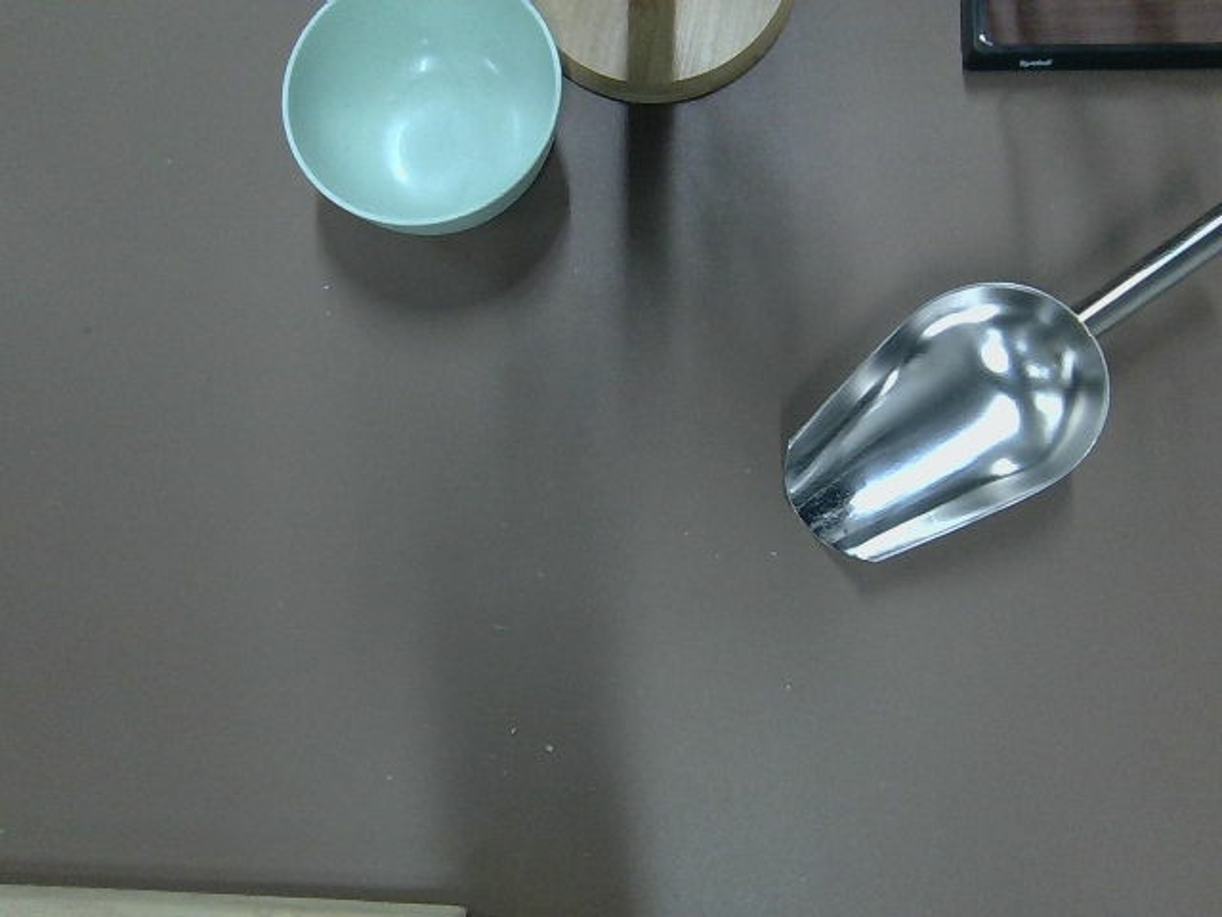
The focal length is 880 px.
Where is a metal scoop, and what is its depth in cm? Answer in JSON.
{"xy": [978, 405], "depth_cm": 40.3}
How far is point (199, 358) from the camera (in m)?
0.465
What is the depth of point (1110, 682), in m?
0.409
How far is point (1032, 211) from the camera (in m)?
0.444
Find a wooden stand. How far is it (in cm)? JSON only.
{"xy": [631, 48], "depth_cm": 46.1}
